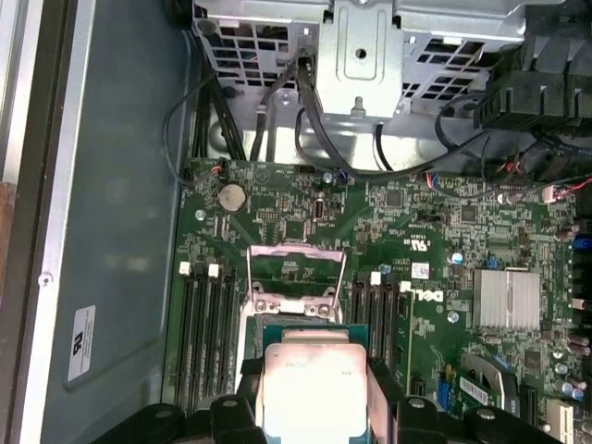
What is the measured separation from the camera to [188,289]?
269 millimetres

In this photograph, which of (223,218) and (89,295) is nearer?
(89,295)

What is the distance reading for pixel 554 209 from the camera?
281mm

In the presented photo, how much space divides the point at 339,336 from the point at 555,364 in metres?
0.217

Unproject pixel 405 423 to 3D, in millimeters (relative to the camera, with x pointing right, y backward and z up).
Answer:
(30, -98, -53)

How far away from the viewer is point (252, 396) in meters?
0.119

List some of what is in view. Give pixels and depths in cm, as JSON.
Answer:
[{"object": "cpu", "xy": [311, 388], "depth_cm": 14.9}]

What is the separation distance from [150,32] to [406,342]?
0.264m

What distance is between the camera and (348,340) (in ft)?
0.502

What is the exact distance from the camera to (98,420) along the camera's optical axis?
0.596 feet

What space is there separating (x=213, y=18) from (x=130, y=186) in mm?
108

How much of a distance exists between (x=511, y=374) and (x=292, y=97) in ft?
0.801

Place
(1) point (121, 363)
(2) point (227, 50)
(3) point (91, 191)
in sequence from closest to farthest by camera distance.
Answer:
1. (3) point (91, 191)
2. (1) point (121, 363)
3. (2) point (227, 50)

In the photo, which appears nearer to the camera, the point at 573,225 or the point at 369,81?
the point at 369,81

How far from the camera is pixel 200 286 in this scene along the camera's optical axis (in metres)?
0.268

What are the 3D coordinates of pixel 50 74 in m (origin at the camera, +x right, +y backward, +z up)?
(-0.088, -0.131, 0.055)

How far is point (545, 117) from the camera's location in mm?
213

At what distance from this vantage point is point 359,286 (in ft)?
0.872
